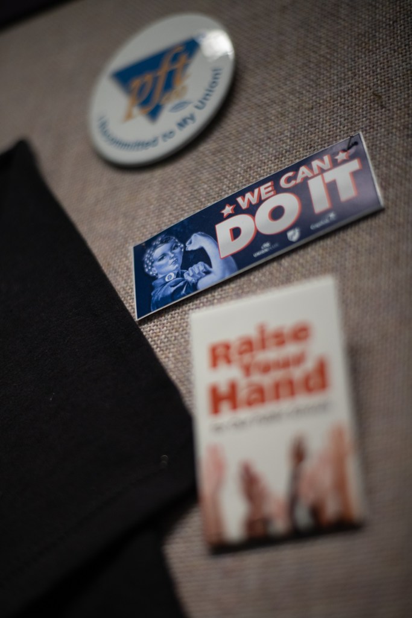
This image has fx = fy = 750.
Query: What's the distance to the blue rectangular sticker at (255, 224) from the camera position in mm?
Result: 221
Query: Measure longest side of the white card. Measure in mm.
Result: 61
Query: Determine the physical width of the white card. Measure in mm.
Result: 39
Query: whats closer to the camera the white card or the round white button pin
Result: white card
Query: How long is the blue rectangular sticker at (255, 224) at its longest point in mm?
Result: 78
Query: Length of the round white button pin in mm?
Result: 62
